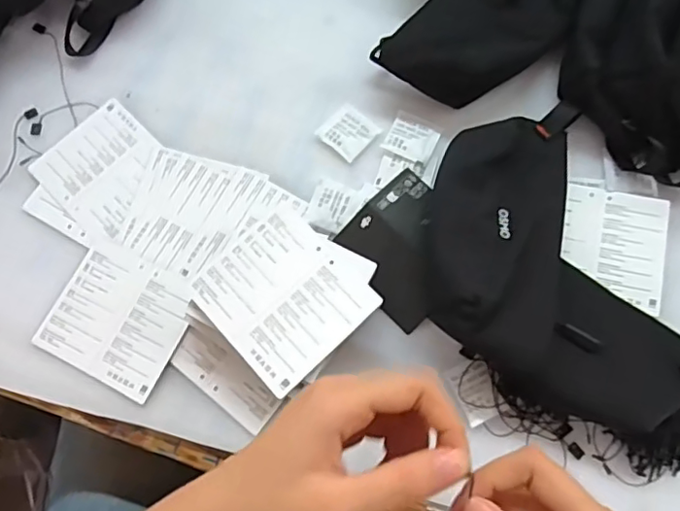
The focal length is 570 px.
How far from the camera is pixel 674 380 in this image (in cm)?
36.9

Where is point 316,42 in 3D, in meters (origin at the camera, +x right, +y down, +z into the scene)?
(-0.021, -0.190, 0.500)

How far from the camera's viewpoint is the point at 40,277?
1.455ft

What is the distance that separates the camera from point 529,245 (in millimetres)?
387

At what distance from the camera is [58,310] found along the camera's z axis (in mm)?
435

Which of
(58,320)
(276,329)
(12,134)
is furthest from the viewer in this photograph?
(12,134)

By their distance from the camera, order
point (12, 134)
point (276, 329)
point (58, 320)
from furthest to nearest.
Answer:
point (12, 134)
point (58, 320)
point (276, 329)

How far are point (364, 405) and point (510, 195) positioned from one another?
22.0cm

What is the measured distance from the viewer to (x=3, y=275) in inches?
17.62

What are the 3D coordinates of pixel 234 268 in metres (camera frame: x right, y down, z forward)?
(-0.071, 0.009, 0.388)

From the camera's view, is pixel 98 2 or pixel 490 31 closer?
pixel 490 31

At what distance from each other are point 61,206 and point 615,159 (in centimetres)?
44.6

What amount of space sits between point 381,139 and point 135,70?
0.751ft

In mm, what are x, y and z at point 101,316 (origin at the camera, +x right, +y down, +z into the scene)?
(-178, 45, 432)

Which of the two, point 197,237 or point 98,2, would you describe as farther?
point 98,2

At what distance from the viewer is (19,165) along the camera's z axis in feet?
1.562

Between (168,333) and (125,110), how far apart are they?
199 mm

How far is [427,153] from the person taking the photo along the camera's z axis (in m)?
0.454

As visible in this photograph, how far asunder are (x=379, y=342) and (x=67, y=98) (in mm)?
338

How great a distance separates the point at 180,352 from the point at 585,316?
0.285 metres

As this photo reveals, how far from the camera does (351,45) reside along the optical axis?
495 mm

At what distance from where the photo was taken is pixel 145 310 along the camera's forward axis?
0.431 meters
